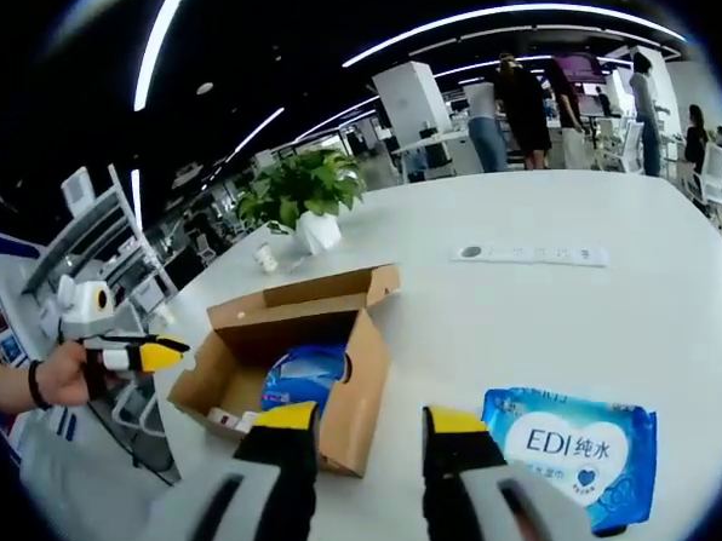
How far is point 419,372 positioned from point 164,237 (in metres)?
6.178

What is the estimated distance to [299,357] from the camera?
0.284m

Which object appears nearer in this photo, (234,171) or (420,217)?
(420,217)

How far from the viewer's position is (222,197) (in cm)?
541.6

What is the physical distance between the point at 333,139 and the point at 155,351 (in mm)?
6693

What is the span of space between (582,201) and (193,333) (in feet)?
3.711

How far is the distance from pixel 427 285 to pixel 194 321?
2.516 ft

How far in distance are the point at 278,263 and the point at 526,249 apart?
2.413 ft

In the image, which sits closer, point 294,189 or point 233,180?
point 294,189

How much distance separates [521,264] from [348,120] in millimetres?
6633

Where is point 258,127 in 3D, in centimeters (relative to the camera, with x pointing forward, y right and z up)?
(475.7, -229.8, 323.2)

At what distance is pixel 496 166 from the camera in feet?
7.517

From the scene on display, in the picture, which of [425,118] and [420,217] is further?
[425,118]

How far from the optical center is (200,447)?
267mm

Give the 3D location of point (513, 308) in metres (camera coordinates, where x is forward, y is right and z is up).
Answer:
(0.290, 0.199, -0.047)

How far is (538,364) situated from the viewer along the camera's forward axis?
208 mm

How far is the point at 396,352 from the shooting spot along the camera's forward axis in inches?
12.36

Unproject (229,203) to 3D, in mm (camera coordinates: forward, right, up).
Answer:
(5527, -3211, 1668)

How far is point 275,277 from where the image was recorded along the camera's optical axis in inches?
28.70

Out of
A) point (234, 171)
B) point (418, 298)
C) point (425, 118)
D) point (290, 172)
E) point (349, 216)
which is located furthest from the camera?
point (234, 171)

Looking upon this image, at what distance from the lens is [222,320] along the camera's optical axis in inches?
15.93

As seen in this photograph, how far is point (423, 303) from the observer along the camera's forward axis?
37.8 cm

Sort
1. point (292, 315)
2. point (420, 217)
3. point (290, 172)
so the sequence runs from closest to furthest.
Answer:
point (292, 315), point (290, 172), point (420, 217)
